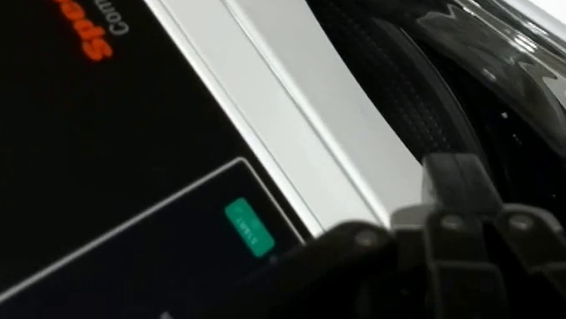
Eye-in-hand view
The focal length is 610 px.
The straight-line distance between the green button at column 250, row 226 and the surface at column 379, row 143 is 10.7 cm.
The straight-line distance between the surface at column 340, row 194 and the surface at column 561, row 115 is 25.8 cm.
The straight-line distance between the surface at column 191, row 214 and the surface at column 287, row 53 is 11.3 cm.
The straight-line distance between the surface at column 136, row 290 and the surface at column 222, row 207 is 4.7 cm.
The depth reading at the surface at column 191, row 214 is 23.0 cm.
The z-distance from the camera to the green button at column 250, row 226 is 24.3 cm.
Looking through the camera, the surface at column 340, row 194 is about 27.9 cm away.
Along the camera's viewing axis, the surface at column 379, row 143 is 32.2 cm out.
